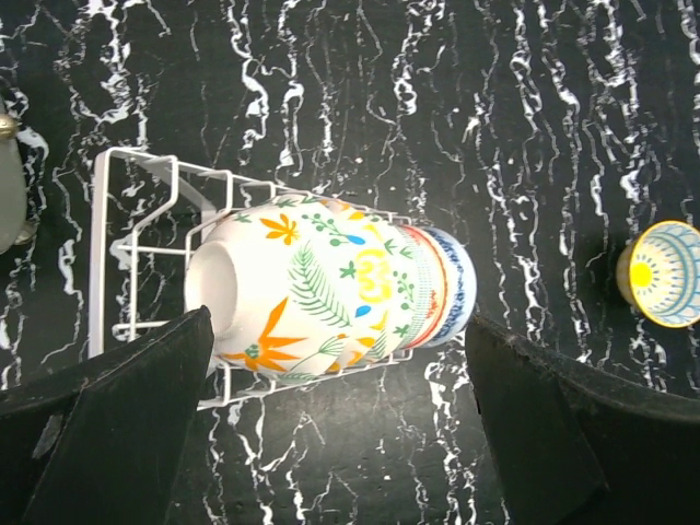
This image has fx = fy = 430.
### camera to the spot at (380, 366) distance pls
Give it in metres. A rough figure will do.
0.47

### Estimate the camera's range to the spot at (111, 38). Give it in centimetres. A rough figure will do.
43

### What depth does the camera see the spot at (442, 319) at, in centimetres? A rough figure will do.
36

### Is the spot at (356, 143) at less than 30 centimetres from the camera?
nope

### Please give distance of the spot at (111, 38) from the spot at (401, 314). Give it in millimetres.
403

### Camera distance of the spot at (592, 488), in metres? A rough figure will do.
0.07

